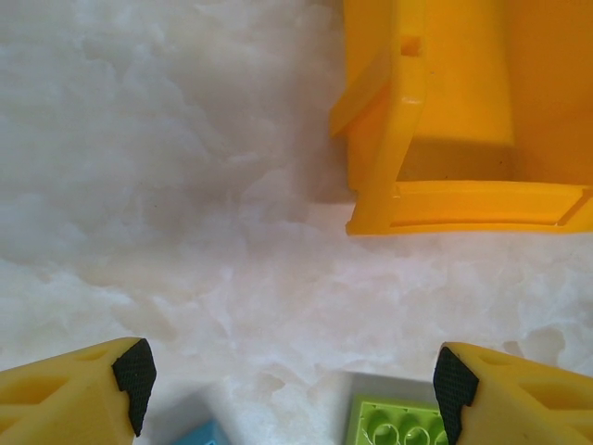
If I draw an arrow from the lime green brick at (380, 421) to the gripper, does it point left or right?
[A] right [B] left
[B]
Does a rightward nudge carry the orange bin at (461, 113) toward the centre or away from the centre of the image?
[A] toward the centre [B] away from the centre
[B]
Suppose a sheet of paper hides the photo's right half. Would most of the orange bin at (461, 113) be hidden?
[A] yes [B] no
[A]
